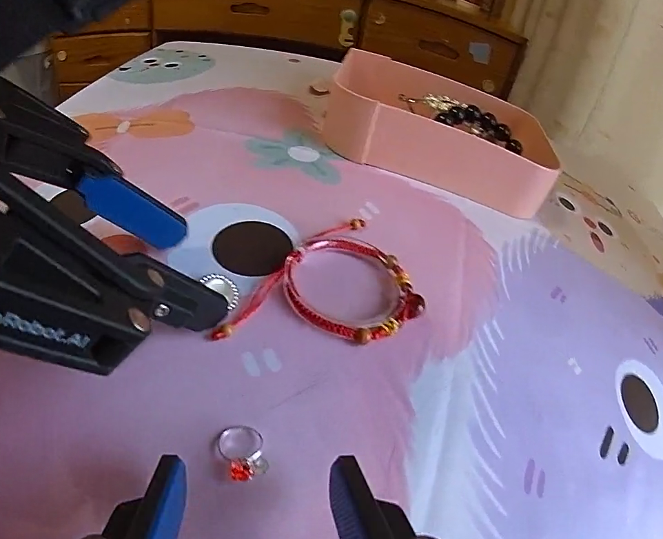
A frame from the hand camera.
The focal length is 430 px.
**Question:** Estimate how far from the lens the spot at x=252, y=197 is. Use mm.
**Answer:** Approximately 241 millimetres.

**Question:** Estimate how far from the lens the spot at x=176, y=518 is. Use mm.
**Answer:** Approximately 88 millimetres.

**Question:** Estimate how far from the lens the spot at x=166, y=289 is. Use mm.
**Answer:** Approximately 133 millimetres.

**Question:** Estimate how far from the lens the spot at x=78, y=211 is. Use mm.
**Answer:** Approximately 211 millimetres.

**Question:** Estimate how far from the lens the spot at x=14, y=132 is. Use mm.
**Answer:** Approximately 106 millimetres.

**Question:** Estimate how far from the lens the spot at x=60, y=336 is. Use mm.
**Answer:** Approximately 80 millimetres.

